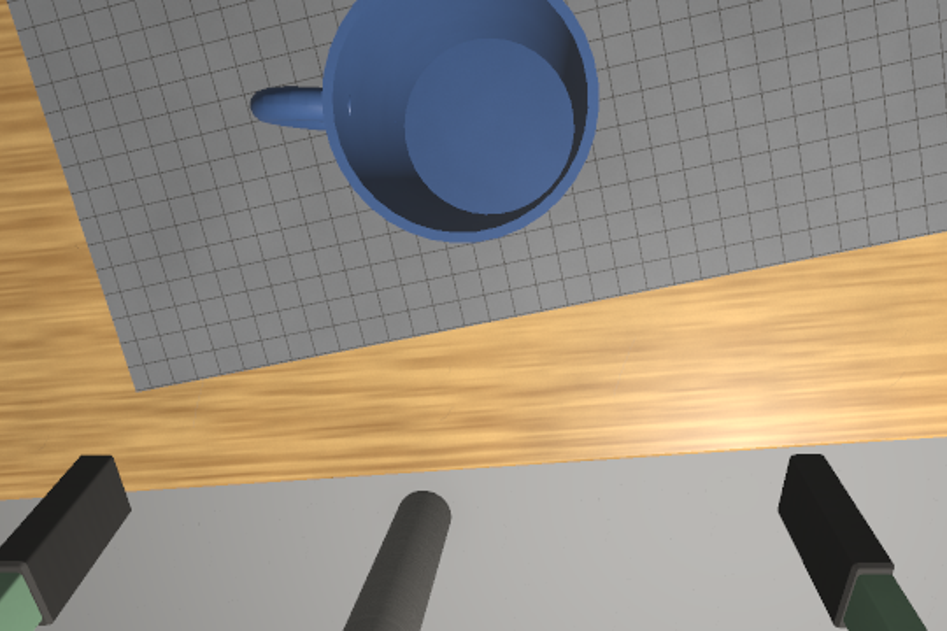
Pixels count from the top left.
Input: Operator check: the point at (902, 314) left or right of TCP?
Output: Right.
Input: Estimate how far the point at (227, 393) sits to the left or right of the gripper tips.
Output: Left 12.4 cm.
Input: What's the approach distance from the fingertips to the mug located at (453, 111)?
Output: 20.2 cm.
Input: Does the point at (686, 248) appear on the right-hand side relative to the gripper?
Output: Yep.
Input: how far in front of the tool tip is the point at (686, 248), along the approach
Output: 18.6 cm.
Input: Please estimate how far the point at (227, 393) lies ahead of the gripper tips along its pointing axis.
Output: 18.0 cm.
